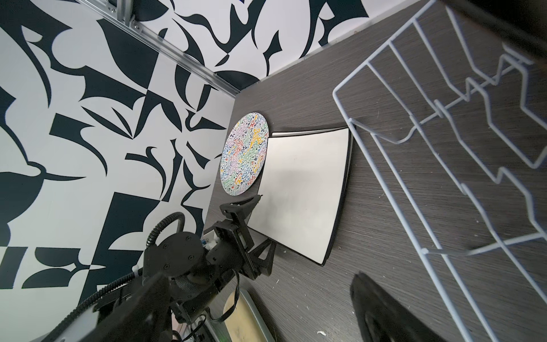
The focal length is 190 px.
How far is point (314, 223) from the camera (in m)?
0.324
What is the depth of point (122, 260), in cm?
61.0
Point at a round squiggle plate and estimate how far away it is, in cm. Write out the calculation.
Pixel: (244, 152)
Endpoints: (230, 194), (258, 113)
Apparent size = √((258 − 230)² + (194 − 113)²) = 86 px
Real size ≈ 25.2 cm
Distance from the camera = focal length × real size ÷ apparent size = 190 × 25.2 ÷ 86 = 55.7 cm
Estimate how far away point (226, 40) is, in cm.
56.8
